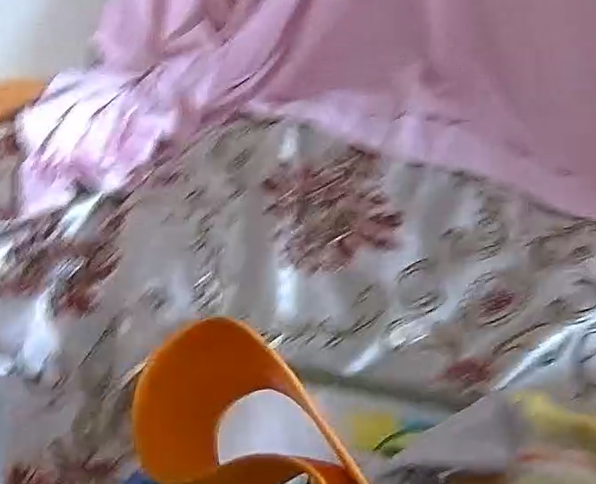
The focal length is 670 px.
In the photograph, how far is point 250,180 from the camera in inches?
28.38

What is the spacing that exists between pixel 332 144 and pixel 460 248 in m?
0.202

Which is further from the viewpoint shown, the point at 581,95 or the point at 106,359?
the point at 581,95

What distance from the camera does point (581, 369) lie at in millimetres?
531

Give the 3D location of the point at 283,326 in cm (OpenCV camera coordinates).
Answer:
(-1.3, 7.3, 56.8)

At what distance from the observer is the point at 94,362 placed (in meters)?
0.524

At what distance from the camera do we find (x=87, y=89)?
0.858 meters

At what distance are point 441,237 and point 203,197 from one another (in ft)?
0.822

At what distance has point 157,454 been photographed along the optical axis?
0.152 meters

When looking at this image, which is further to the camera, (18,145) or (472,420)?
(18,145)

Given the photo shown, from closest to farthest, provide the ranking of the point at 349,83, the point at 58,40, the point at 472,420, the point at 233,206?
1. the point at 472,420
2. the point at 233,206
3. the point at 349,83
4. the point at 58,40

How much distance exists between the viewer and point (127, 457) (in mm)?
437

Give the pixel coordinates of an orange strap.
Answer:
(256,420)

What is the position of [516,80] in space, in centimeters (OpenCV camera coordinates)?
(31.6, -24.5, 92.6)

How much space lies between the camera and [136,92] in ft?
3.042

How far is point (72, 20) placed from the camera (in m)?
1.275

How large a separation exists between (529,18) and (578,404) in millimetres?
628

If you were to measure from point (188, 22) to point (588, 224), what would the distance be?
742mm
